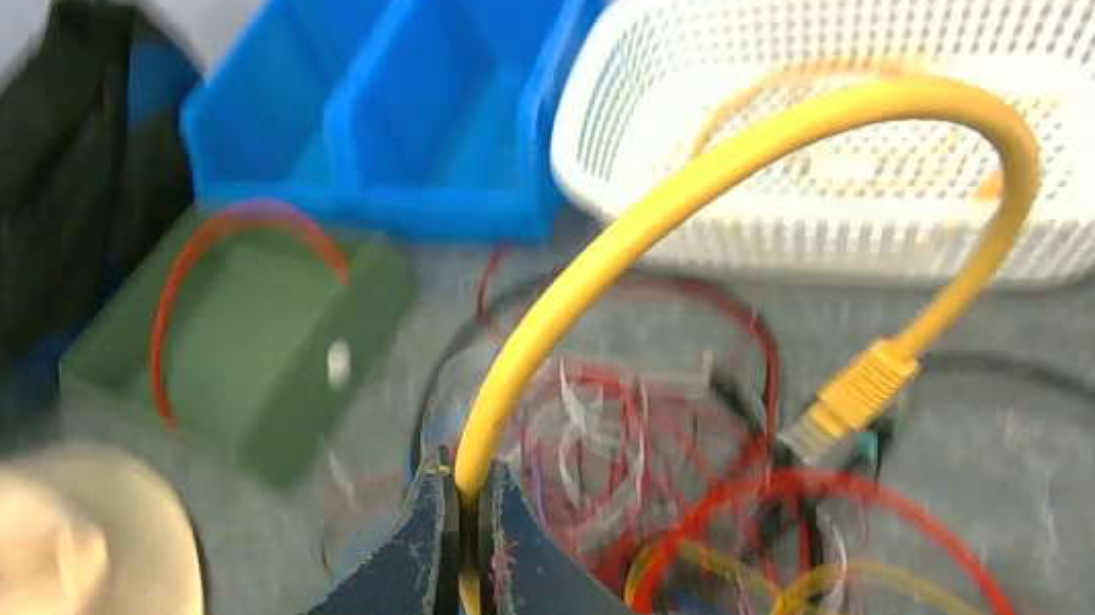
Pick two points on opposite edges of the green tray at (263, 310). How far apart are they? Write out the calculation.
True span ~ 18.2 cm
Opposite edges: (188, 438), (281, 232)
Span in the image = sqrt((281 - 188)**2 + (438 - 232)**2) = 226 px
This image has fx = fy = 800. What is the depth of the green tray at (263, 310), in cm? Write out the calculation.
Distance = focal length * true span / span in the image = 800 * 18.2 / 226 = 64.4 cm
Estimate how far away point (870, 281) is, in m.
0.493
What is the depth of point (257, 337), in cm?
62.9
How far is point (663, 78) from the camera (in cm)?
63.1
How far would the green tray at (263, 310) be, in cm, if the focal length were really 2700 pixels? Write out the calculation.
Distance = focal length * true span / span in the image = 2700 * 18.2 / 226 = 217.4 cm
